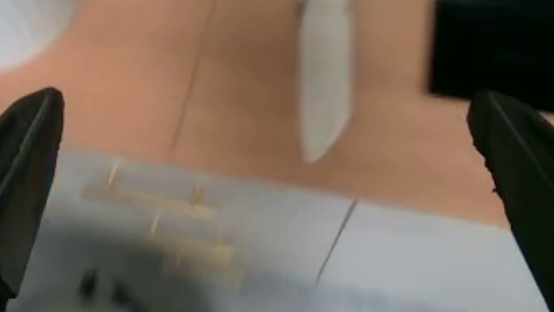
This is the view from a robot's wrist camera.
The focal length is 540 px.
(1) I'm wondering how far pixel (242, 70) is from pixel (362, 163). Use meters.
Solution: 0.126
(2) I'm wondering how far pixel (218, 83) is from pixel (438, 158). Use meters.
Solution: 0.188
(3) I'm wondering how far pixel (111, 75) is from pixel (289, 15). Use meters.
Solution: 0.165
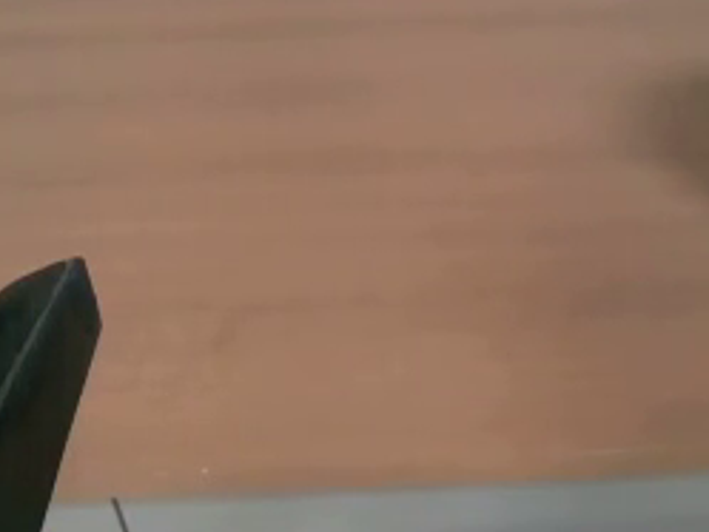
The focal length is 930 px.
(4) I'm wondering how far pixel (311, 473) is from pixel (35, 129). Use meters.
Solution: 0.376
(5) I'm wondering how far pixel (183, 431) is from pixel (442, 476). Use meters.
Solution: 0.125
(6) I'm wondering how far pixel (195, 263) is from pixel (348, 1). Use meters.
Solution: 0.386
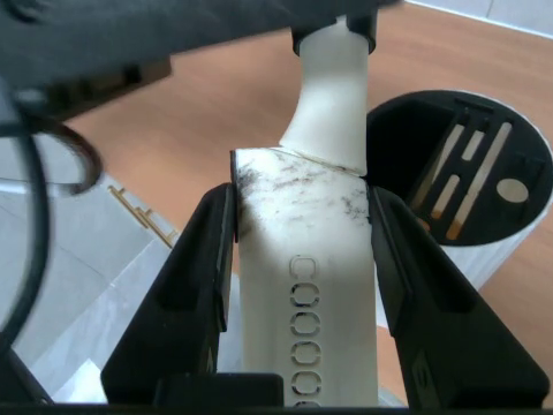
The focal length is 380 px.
(7) I'm wondering how far pixel (145, 127) is from pixel (171, 218). Use meters.
Solution: 0.227
(8) I'm wondering how far pixel (446, 30) is from pixel (513, 73). Use meters.
Solution: 0.154
(9) I'm wondering how far pixel (459, 156) is from pixel (191, 120). Use meters.
Solution: 0.496
